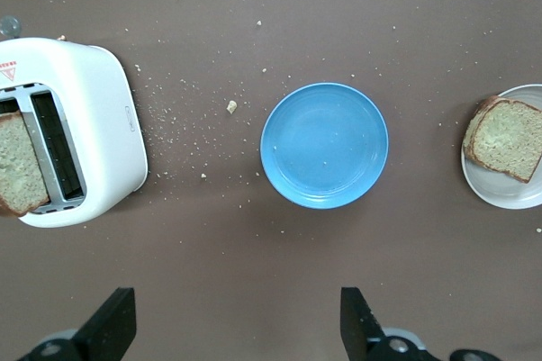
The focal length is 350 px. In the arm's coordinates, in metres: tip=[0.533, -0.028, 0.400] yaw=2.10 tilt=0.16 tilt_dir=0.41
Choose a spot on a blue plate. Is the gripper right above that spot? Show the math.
Blue plate: at (325, 136)
Spot straight below the gripper: (259, 139)
Offset right in the image ≈ 0.105 m
Offset up in the image ≈ 0.003 m
Image right, in the arm's axes = (cos(yaw), sin(yaw)) = (cos(2.10), sin(2.10)) = (-0.505, 0.863)
Image up, in the arm's axes = (-sin(yaw), cos(yaw)) = (-0.863, -0.505)
Move = offset right × image right + offset up × image up = 0.105 × (-0.505, 0.863) + 0.003 × (-0.863, -0.505) = (-0.056, 0.089) m
Target = tip + move = (0.533, -0.028) + (-0.056, 0.089) = (0.477, 0.061) m
Length of the move = √((-0.056)² + 0.089²) = 0.105 m
Lined up (within 0.02 m)? 0.105 ≥ 0.02, so no
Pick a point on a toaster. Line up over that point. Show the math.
Toaster: at (69, 89)
Spot straight below the gripper: (259, 139)
Offset right in the image ≈ -0.206 m
Offset up in the image ≈ 0.091 m
Image right, in the arm's axes = (cos(yaw), sin(yaw)) = (cos(2.10), sin(2.10)) = (-0.505, 0.863)
Image up, in the arm's axes = (-sin(yaw), cos(yaw)) = (-0.863, -0.505)
Move = offset right × image right + offset up × image up = -0.206 × (-0.505, 0.863) + 0.091 × (-0.863, -0.505) = (0.025, -0.224) m
Target = tip + move = (0.533, -0.028) + (0.025, -0.224) = (0.558, -0.252) m
Length of the move = √(0.025² + (-0.224)²) = 0.225 m
Lined up before the move (within 0.02 m)? 0.225 ≥ 0.02, so no
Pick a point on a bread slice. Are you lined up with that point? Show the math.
Bread slice: at (7, 177)
Spot straight below the gripper: (259, 139)
Offset right in the image ≈ -0.257 m
Offset up in the image ≈ 0.003 m
Image right, in the arm's axes = (cos(yaw), sin(yaw)) = (cos(2.10), sin(2.10)) = (-0.505, 0.863)
Image up, in the arm's axes = (-sin(yaw), cos(yaw)) = (-0.863, -0.505)
Move = offset right × image right + offset up × image up = -0.257 × (-0.505, 0.863) + 0.003 × (-0.863, -0.505) = (0.127, -0.223) m
Target = tip + move = (0.533, -0.028) + (0.127, -0.223) = (0.660, -0.251) m
Length of the move = √(0.127² + (-0.223)²) = 0.257 m
Lined up (within 0.02 m)? 0.257 ≥ 0.02, so no
